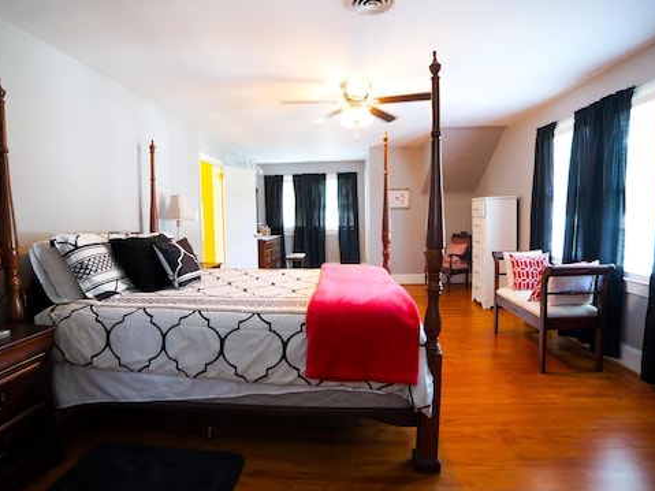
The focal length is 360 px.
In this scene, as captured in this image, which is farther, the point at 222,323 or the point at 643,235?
the point at 643,235

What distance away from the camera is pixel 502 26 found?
2.16 m

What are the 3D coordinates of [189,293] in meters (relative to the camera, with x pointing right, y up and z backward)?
(-0.87, -0.30, -2.20)

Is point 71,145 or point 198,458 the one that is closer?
point 198,458

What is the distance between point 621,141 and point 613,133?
9cm

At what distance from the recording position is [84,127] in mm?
2563

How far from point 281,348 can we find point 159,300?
0.81m

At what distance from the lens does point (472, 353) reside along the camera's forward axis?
3.06 metres

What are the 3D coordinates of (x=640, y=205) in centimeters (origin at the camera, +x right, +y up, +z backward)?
(239, 30, -278)

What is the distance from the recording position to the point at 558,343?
3313mm

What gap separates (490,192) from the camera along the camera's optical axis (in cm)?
526

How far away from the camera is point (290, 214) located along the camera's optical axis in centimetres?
757

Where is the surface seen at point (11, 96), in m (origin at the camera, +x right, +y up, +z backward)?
(-1.85, 0.87, -2.03)

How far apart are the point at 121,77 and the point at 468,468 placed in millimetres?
3495

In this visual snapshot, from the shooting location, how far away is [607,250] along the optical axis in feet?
9.54

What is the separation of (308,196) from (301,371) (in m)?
5.96

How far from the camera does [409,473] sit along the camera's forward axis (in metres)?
1.67

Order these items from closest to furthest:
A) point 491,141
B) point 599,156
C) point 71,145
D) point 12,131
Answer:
point 12,131
point 71,145
point 599,156
point 491,141

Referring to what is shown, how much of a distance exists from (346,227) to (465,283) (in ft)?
8.67

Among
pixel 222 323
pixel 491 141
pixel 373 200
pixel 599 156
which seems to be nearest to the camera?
pixel 222 323

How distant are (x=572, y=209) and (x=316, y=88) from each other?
255 centimetres

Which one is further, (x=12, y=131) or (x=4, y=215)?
(x=12, y=131)

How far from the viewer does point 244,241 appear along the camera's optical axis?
5355 mm
